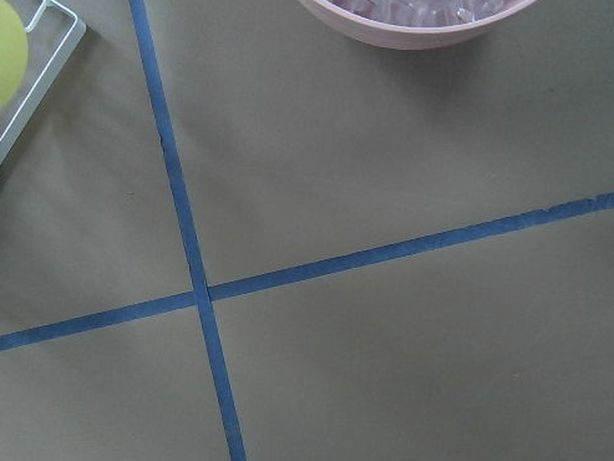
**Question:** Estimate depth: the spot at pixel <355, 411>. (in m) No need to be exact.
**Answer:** 0.37 metres

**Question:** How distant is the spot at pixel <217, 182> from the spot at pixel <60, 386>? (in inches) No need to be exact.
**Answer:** 7 inches

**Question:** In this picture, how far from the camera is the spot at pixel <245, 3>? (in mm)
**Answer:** 395 millimetres

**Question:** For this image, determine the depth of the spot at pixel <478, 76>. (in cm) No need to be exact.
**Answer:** 39 centimetres

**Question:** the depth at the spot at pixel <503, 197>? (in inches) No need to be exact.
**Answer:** 15 inches

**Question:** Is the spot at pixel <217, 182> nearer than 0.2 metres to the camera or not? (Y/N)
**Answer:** N

